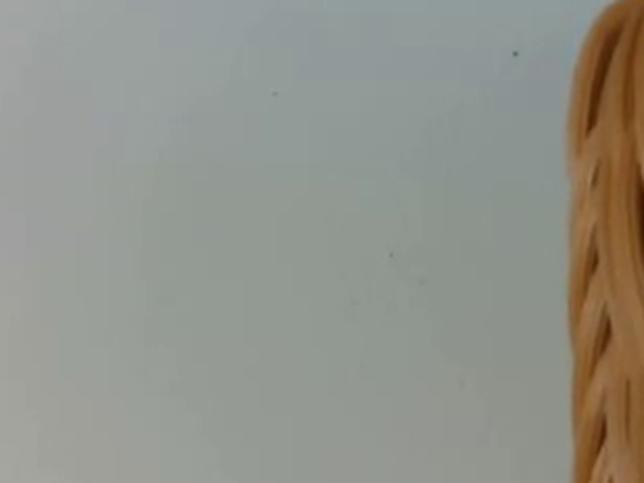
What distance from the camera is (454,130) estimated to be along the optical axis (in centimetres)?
31.5

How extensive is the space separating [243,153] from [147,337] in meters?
0.049

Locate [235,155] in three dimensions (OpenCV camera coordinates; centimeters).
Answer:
(-2.0, -2.0, 30.1)

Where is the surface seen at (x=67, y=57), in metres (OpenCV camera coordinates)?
(-0.058, -0.042, 0.298)

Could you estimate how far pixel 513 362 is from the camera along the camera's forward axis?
0.304 m

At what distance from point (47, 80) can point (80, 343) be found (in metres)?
0.061

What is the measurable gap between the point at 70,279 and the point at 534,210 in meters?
0.113

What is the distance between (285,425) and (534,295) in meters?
0.069

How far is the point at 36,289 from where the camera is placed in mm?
284

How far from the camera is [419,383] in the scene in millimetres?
298

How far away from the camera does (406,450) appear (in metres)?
0.294

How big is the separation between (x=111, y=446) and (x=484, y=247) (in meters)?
0.100

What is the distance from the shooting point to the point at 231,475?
284mm

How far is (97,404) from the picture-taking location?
0.281 meters

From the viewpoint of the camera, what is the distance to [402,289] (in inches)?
11.90

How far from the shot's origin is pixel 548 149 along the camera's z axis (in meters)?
0.320

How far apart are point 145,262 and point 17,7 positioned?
0.065m

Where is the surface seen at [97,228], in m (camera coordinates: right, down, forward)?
(-0.051, -0.003, 0.290)
